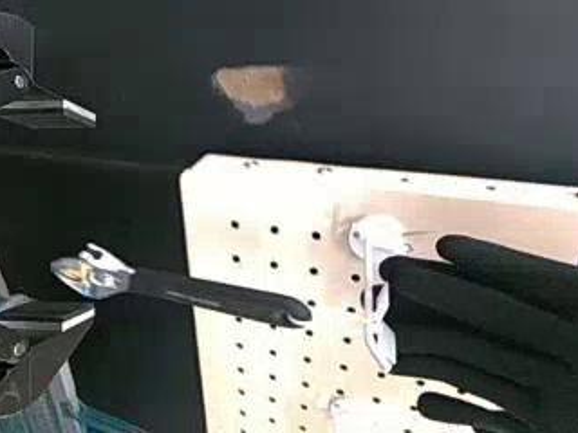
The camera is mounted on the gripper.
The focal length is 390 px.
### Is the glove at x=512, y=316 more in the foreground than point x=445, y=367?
Yes.

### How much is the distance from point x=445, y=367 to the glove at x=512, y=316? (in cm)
4.7 centimetres.

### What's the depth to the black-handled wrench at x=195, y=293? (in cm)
19.7 centimetres.

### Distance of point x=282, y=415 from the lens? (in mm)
356 millimetres.

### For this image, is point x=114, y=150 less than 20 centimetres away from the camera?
No.

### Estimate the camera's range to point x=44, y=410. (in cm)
36.7 centimetres.

